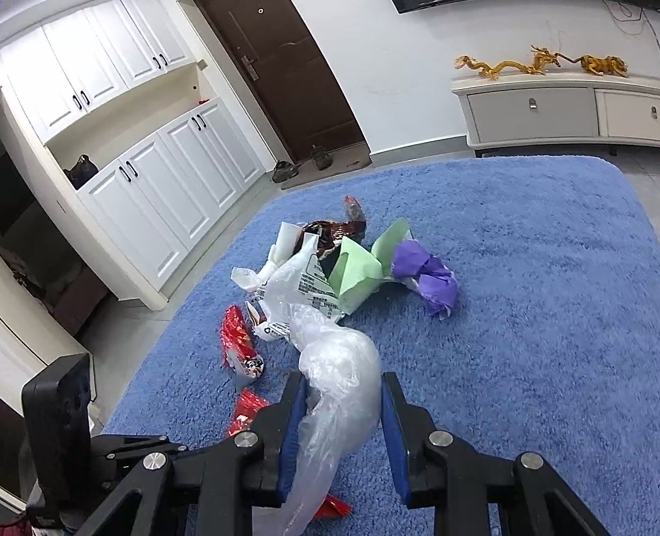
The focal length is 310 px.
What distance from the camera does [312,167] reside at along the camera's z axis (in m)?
2.356

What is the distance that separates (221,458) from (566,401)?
0.175 m

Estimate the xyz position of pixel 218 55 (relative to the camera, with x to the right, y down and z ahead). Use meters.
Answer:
(-0.921, -1.783, 1.950)

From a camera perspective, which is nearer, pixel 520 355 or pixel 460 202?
pixel 520 355

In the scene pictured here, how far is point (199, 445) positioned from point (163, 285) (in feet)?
5.934

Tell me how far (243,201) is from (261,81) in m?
1.061

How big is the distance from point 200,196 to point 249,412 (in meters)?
2.154

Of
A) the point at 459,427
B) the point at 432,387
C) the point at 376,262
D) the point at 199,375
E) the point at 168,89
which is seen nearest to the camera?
the point at 459,427

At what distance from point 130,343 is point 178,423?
187.5 cm

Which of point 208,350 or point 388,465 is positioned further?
point 208,350

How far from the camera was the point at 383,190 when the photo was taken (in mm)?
403

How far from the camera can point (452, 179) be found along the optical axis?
1.147 ft

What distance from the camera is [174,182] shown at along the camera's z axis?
72.71 inches

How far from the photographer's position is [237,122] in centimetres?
231.2

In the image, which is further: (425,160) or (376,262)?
(425,160)

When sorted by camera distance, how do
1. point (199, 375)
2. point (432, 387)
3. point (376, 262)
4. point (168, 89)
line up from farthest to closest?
point (168, 89) > point (199, 375) > point (376, 262) > point (432, 387)

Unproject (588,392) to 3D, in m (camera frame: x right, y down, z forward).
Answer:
(0.149, 0.066, 0.117)

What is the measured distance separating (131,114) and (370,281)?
2.426 m

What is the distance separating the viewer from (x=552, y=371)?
140 mm

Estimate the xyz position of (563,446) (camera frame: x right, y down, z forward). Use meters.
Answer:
(0.124, 0.090, 0.106)

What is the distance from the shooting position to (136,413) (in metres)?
0.301

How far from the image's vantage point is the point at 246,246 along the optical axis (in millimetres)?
481

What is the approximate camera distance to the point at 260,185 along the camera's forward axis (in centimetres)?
253.3
